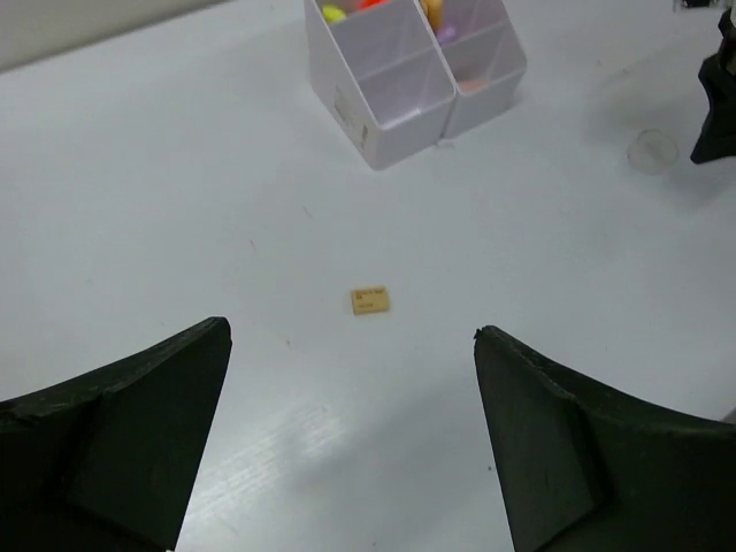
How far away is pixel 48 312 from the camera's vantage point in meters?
0.404

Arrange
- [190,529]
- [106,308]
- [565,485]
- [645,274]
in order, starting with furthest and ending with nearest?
[645,274] → [106,308] → [190,529] → [565,485]

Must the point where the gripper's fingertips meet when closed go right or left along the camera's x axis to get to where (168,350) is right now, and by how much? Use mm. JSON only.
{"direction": "left", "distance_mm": 44}

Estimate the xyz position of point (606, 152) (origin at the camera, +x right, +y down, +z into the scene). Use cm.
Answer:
(28.2, -15.1, 53.0)

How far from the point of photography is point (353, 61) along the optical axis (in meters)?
0.464

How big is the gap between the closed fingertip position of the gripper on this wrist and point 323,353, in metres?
0.271

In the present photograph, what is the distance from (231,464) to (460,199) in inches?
13.38

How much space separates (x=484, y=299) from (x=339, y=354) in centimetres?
15.3

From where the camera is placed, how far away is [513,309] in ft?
1.462

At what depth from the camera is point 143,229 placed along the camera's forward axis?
1.447 ft

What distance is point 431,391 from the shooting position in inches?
16.13

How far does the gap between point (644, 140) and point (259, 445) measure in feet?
1.806

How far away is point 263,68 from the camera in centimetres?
52.8

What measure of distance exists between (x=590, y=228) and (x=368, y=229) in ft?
0.797

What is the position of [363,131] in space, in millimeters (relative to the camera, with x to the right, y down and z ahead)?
(-4, -151, 458)

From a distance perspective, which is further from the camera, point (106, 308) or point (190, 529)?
point (106, 308)

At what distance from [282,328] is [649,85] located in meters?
0.554

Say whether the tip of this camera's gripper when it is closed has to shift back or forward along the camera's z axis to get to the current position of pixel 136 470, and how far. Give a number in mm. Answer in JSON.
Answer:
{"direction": "back", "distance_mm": 58}

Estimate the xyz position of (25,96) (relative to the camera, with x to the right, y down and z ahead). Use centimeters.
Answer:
(-37.0, -19.9, 48.3)

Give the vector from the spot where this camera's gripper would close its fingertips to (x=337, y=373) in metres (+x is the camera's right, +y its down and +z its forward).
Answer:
(-0.021, 0.067, 0.259)

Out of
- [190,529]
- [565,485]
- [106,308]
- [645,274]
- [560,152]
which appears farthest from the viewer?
[560,152]

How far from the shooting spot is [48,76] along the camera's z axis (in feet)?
1.624

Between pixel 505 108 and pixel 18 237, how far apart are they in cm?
53.2

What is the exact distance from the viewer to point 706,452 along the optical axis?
0.047 m

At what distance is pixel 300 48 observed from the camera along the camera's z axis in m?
0.544

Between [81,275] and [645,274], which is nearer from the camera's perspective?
[81,275]

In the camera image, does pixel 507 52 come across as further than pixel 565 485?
Yes
